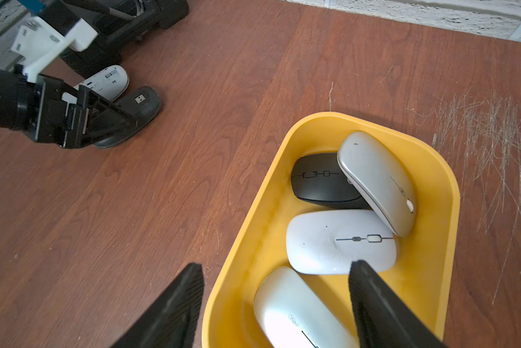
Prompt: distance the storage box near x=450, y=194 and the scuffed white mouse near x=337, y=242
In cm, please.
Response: 10.8 centimeters

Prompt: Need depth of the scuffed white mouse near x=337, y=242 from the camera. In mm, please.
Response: 222 millimeters

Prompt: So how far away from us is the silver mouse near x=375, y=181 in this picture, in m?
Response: 0.211 meters

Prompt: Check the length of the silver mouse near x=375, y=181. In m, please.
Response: 0.102 meters

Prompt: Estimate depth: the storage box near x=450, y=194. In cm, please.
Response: 19.2 centimeters

